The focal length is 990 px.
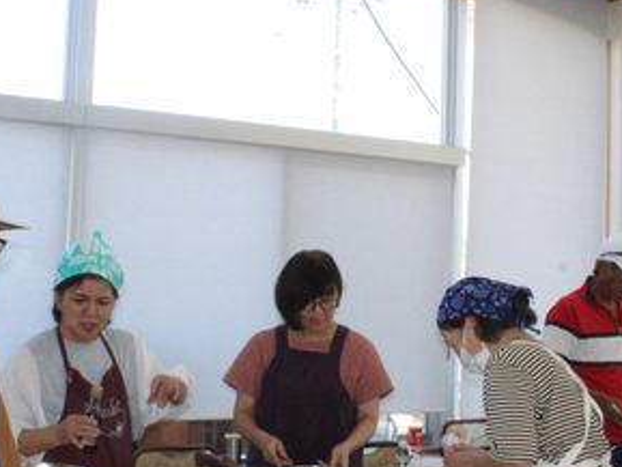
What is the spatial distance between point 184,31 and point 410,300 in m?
1.67

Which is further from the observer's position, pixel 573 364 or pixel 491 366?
pixel 573 364

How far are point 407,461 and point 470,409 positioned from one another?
246 centimetres

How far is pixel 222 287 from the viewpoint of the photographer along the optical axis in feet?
14.6

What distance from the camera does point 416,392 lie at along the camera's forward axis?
4894mm

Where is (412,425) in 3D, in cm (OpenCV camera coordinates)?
(51, 97, 497)

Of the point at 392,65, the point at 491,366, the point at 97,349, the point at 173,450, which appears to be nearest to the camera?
the point at 491,366

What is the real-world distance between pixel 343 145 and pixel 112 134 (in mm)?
1101

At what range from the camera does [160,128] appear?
432 centimetres

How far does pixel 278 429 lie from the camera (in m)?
3.00

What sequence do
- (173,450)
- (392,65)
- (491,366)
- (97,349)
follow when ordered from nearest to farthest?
(491,366)
(97,349)
(173,450)
(392,65)

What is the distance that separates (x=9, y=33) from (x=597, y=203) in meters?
3.23

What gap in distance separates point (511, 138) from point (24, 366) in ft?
10.8

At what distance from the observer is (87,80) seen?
421 centimetres

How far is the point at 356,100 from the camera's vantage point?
4.95 m

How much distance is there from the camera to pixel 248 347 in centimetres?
311

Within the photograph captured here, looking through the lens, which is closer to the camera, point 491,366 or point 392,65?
point 491,366

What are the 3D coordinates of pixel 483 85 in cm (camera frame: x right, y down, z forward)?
(90, -77, 514)

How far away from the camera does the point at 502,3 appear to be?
5213 millimetres

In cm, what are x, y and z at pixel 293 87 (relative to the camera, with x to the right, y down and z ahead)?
(-8, -69, 477)

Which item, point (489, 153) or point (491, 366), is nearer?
point (491, 366)

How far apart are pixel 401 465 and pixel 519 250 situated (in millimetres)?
2781

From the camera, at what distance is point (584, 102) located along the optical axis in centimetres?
550
